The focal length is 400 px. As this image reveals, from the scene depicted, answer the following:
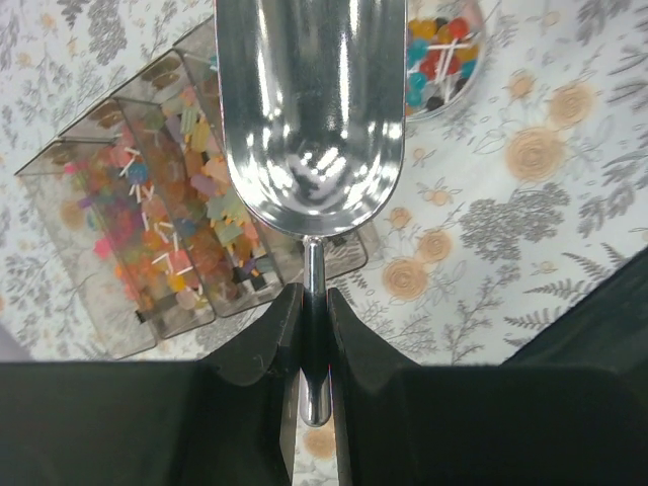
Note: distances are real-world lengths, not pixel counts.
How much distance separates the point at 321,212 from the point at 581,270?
0.936 ft

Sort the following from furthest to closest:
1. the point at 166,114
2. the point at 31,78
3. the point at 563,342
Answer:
the point at 31,78 > the point at 166,114 > the point at 563,342

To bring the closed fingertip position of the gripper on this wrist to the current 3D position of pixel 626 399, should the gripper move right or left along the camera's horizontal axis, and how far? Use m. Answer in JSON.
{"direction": "right", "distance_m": 0.027}

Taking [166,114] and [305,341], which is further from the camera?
[166,114]

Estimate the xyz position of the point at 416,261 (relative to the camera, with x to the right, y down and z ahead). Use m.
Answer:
(0.091, 0.014, 0.360)

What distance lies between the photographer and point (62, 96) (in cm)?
45.5

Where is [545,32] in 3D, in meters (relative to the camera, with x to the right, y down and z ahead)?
(0.170, -0.159, 0.291)

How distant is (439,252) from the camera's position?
0.351 meters

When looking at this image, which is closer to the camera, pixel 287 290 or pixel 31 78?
pixel 287 290

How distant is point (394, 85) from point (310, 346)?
3.30 inches

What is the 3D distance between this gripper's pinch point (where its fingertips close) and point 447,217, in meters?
0.229

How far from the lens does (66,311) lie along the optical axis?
53.2 cm

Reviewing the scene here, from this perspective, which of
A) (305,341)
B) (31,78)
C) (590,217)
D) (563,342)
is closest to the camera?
(305,341)

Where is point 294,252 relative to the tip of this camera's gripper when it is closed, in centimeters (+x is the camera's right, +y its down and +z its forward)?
(-1.9, -1.2, 22.7)

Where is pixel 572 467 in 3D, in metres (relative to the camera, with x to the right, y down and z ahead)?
(0.019, 0.016, 0.029)

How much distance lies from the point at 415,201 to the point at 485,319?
0.121 meters

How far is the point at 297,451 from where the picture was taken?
1.479 ft

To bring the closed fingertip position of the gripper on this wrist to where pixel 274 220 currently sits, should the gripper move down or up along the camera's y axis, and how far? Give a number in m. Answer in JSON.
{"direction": "up", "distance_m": 0.027}

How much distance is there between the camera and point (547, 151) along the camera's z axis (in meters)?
0.307

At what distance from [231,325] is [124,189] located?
0.192 m

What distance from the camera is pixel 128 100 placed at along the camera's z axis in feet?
1.215

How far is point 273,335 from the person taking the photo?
0.095 m

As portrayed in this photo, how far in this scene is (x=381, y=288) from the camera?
1.233 feet

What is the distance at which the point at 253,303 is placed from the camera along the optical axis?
425 millimetres

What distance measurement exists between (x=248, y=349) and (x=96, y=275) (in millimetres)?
487

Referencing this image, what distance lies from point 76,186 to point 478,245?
455mm

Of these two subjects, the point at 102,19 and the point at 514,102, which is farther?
the point at 102,19
